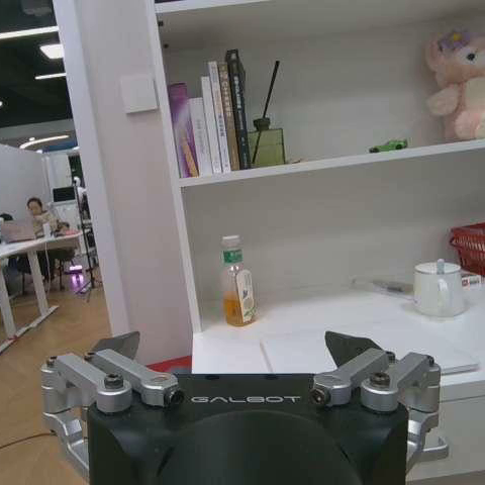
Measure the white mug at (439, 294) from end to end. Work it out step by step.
Real span ≈ 12.0 cm
Edge pixels: (432, 261), (444, 318)
Span in pixels = sqrt((444 - 432)^2 + (318 - 261)^2) = 58 px
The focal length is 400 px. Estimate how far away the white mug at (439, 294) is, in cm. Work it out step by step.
Distance from the camera = focal length * real span / span in pixels = 400 * 12.0 / 58 = 82.8 cm
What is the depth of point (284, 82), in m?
1.038
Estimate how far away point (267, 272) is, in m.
1.121
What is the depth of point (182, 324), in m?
1.140
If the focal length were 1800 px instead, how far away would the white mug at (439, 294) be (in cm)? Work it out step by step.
Distance from the camera = focal length * real span / span in pixels = 1800 * 12.0 / 58 = 372.4 cm
